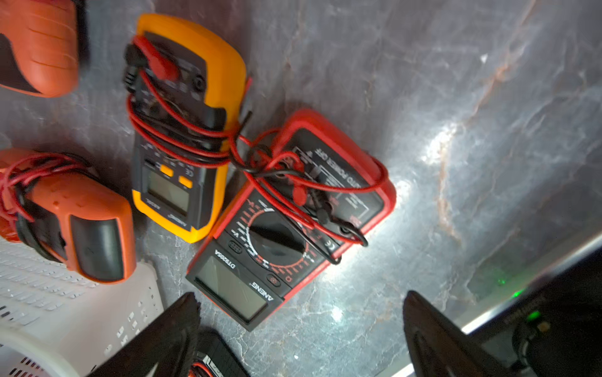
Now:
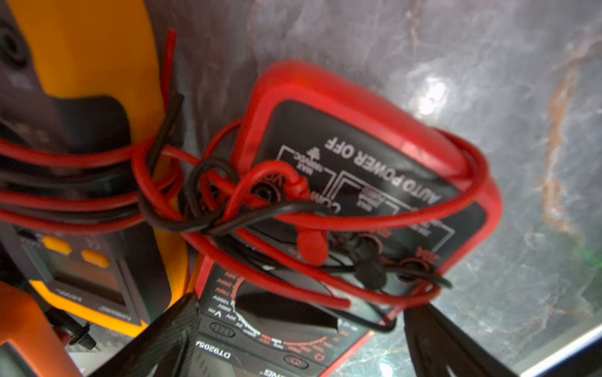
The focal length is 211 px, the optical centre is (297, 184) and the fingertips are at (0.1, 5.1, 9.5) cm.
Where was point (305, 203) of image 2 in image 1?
[300, 173]
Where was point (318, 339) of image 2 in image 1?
[290, 265]
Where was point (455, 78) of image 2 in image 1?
[388, 128]
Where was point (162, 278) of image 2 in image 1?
[210, 207]
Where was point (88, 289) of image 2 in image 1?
[166, 202]
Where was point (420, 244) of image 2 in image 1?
[353, 213]
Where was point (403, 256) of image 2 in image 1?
[344, 218]
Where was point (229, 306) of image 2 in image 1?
[244, 230]
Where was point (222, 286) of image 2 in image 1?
[244, 216]
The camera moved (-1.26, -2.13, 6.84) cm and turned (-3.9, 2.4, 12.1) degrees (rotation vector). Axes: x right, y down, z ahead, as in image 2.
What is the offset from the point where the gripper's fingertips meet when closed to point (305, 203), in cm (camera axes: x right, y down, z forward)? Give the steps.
Match in image 1: (300, 173)
Lens distortion: small
With the camera's turn undone = (300, 173) rotated by (3.9, -2.4, -12.1) degrees = (287, 159)
Disparity in y = 159 − 203 = -44 px
Pixels from centre = 159 − 184 = -25 px
Depth = (focal length × move down − pixels from centre × move ahead) ÷ disparity = (211 × (-2.13) − (-25) × 6.84) ÷ (-44) = (-449.43 − (-171)) ÷ (-44) = -278.43 ÷ (-44) = 6.3 cm
Right of the camera = (x − centre x) × depth ÷ focal length = (305 − 297) × 6.3 ÷ 211 = 0.2 cm
Down from the camera = (y − centre y) × depth ÷ focal length = (203 − 184) × 6.3 ÷ 211 = 0.6 cm
Offset = (right, down, depth) − fingertips = (0.2, 0.6, 6.3) − (0.1, 5.1, 9.5) = (0.1, -4.5, -3.2) cm
Between the fingers? no
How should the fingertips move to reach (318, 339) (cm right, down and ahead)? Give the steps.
Match in image 1: (290, 265)
Lens distortion: small
With the camera's turn undone = (290, 265) rotated by (3.9, -2.4, -12.1) degrees = (297, 250)
Disparity in y = 250 − 339 = -89 px
Pixels from centre = 250 − 184 = 66 px
Depth = (focal length × move down − pixels from centre × move ahead) ÷ disparity = (211 × (-2.13) − 66 × 6.84) ÷ (-89) = (-449.43 − 451.44) ÷ (-89) = -900.87 ÷ (-89) = 10.1 cm
Right of the camera ≈ 1.0 cm
Down from the camera ≈ 6.9 cm
Offset = (right, down, depth) − fingertips = (1.0, 6.9, 10.1) − (0.1, 5.1, 9.5) = (0.9, 1.8, 0.6) cm
Between the fingers? no
